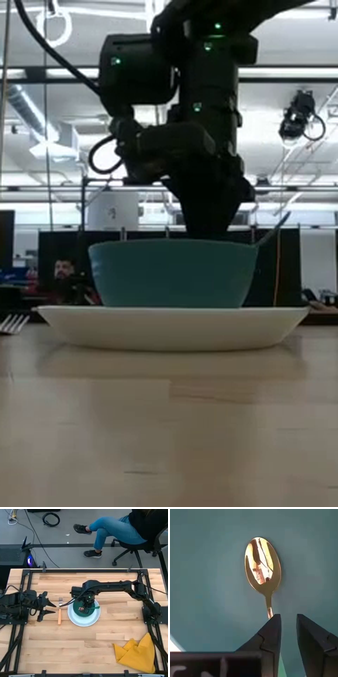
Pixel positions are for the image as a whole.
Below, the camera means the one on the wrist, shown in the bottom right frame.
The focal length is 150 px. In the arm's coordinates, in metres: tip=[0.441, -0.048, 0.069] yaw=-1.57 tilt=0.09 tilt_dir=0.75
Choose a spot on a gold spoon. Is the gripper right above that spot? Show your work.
Gold spoon: at (262, 565)
Spot straight below the gripper: (289, 596)
Offset right in the image ≈ -0.028 m
Offset up in the image ≈ 0.033 m
Image right, in the arm's axes = (cos(yaw), sin(yaw)) = (cos(-1.57), sin(-1.57)) = (0.001, -1.000)
Image up, in the arm's axes = (-sin(yaw), cos(yaw)) = (1.000, 0.001)
Move = offset right × image right + offset up × image up = -0.028 × (0.001, -1.000) + 0.033 × (1.000, 0.001) = (0.033, 0.028) m
Target = tip + move = (0.441, -0.048) + (0.033, 0.028) = (0.474, -0.020) m
Distance to move = √(0.033² + 0.028²) = 0.043 m
Lined up (within 0.02 m)? 0.043 ≥ 0.02, so no
